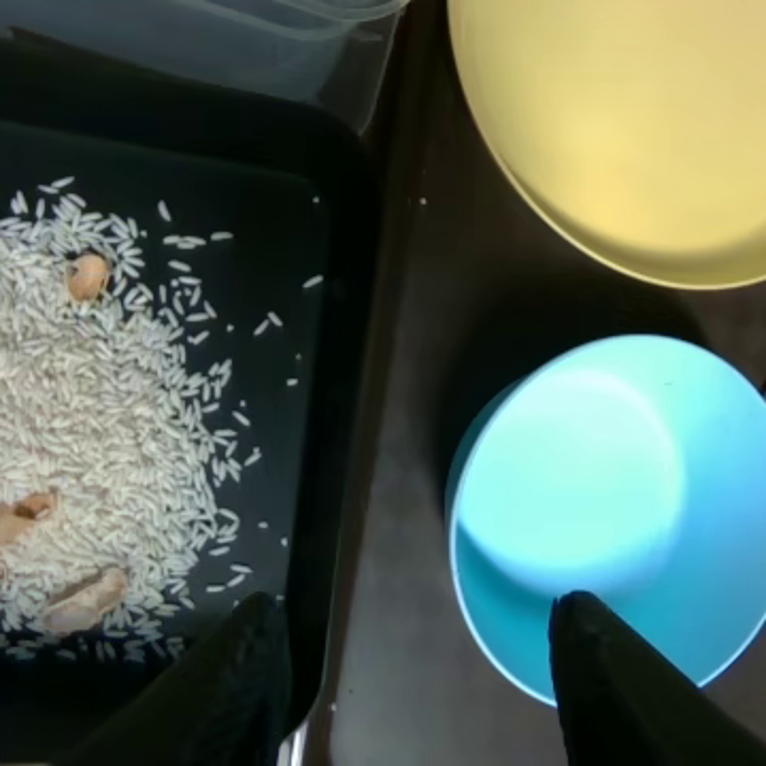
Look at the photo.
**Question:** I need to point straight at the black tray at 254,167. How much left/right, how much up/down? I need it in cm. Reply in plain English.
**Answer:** Go 5.1 centimetres left and 3.7 centimetres up.

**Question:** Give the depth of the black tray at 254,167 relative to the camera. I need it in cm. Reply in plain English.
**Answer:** Estimated at 22.3 centimetres.

